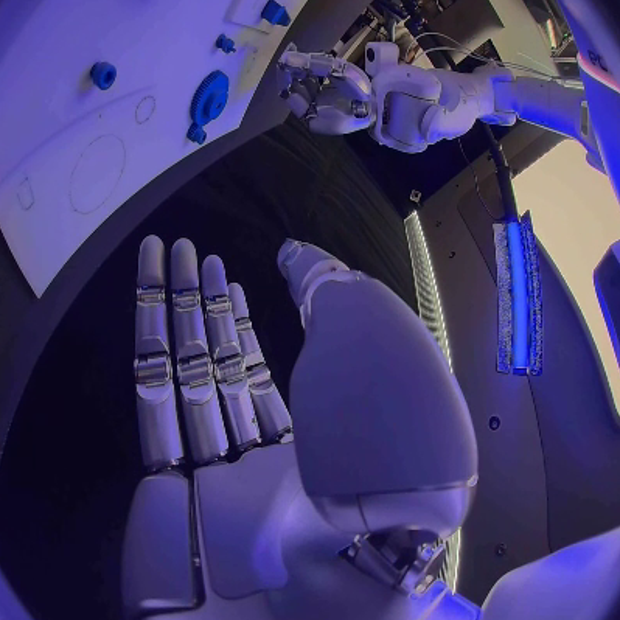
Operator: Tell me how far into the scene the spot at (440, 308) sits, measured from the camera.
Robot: 197.6 cm
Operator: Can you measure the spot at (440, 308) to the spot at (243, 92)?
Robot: 228.3 cm
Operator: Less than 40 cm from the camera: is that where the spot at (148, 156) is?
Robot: yes
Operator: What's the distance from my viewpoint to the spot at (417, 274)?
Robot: 244.5 cm
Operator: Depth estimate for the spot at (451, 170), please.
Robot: 249.6 cm
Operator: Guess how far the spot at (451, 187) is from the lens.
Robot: 253.0 cm
